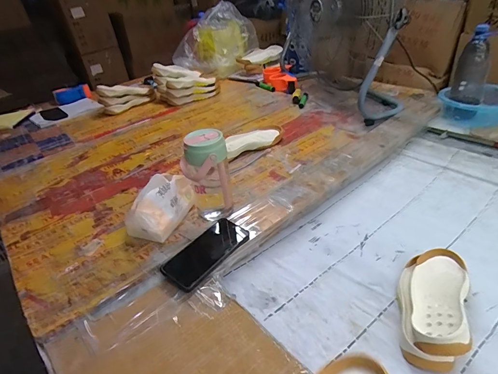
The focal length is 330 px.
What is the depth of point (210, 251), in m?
0.607
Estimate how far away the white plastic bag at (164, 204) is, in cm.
69.6
